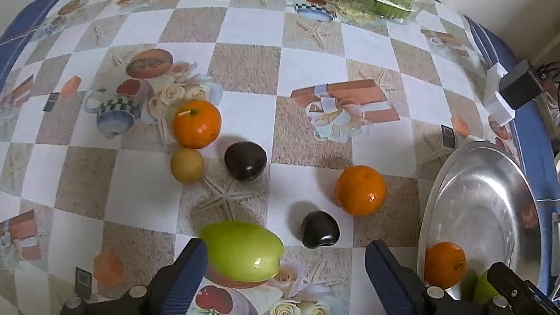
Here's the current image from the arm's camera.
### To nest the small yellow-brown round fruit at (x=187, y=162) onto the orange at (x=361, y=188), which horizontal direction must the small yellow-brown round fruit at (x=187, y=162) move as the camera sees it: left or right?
right

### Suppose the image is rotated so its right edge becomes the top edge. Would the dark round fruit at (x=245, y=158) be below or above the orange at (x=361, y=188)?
below

